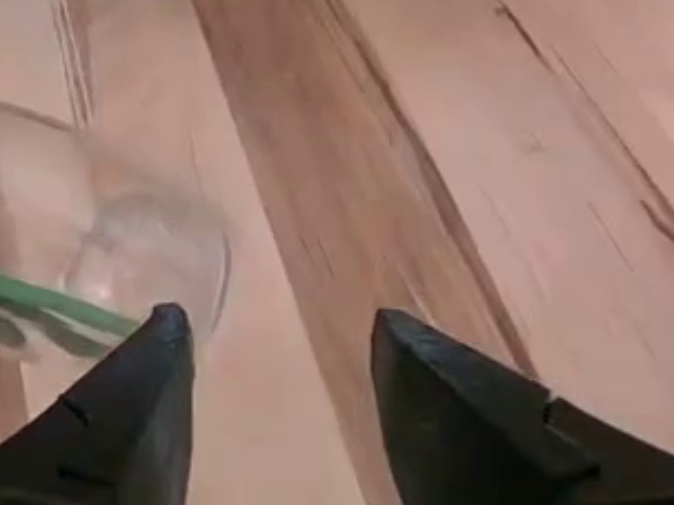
Operator: How far off is the spot at (207,83) from whoever took this picture? Roughly is fine. Tell me briefly.
Robot: Close to 205 mm.
Operator: How far off is the spot at (163,426) from whoever took this picture? Roughly is fine. Tell me briefly.
Robot: Close to 75 mm.
Operator: How far off is the spot at (575,332) from whoever took this picture? Roughly is fine. Tell me briefly.
Robot: Close to 155 mm.
Operator: How far off is the spot at (499,446) from whoever took this picture? Roughly is fine. Tell me briefly.
Robot: Close to 71 mm.
Operator: How far off is the spot at (119,234) from whoever took this picture? Roughly is fine. Tell me briefly.
Robot: Close to 203 mm.
Operator: How far off is the spot at (410,87) from whoever took this picture? Roughly is fine. Tell me briefly.
Robot: Close to 182 mm.
Operator: Tell me the distance from the viewpoint to the spot at (401,370). Roughly is fine. Tell me briefly.
Robot: Looks like 93 mm.
